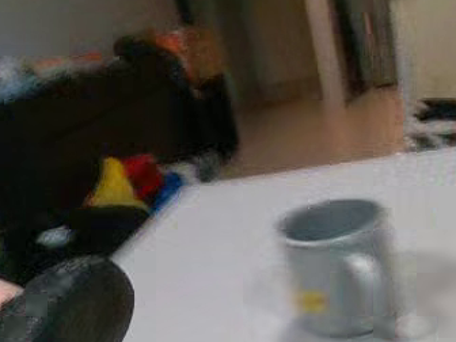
Can the hand, opened 0.03 m, get around the mug?
Options: Yes | No
-> No
Can u tell how long the mug is
Options: 0.034 m | 0.061 m | 0.199 m | 0.110 m
-> 0.110 m
